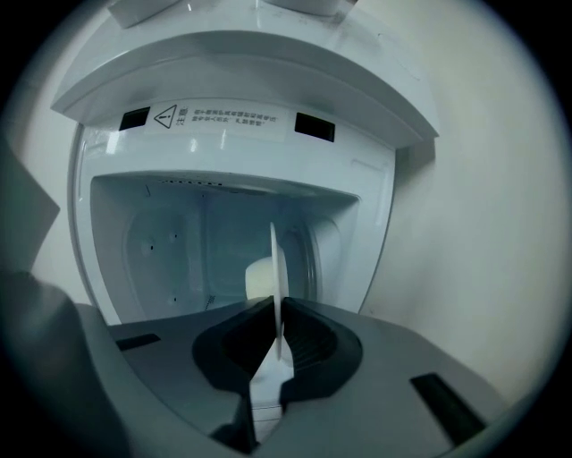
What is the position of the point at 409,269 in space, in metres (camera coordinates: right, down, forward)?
(0.096, 0.032, 0.080)

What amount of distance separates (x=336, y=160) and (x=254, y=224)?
0.861 ft

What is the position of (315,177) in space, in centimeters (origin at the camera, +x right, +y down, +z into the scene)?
(1.6, -2.7, 6.7)

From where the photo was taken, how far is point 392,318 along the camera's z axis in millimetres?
90

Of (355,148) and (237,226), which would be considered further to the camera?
(237,226)

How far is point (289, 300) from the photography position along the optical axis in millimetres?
101

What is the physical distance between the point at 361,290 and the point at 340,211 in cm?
6.9

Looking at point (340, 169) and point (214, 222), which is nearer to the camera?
point (340, 169)

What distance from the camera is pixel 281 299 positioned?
103 millimetres

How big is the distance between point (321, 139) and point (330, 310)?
0.104m

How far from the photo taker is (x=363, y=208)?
0.260 ft

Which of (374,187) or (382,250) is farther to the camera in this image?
(382,250)

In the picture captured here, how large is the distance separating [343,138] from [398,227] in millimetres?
86

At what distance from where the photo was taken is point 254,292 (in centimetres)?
12.8

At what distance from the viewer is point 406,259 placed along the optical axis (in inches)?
3.33

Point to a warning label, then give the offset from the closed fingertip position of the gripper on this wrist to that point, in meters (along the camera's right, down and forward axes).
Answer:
[222, 118], offset (-0.023, -0.105, -0.057)

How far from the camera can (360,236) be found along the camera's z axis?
85 mm

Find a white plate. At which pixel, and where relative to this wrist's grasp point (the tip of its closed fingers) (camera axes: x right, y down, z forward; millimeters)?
(276, 268), offset (-1, -20, 3)

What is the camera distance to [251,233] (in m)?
0.311
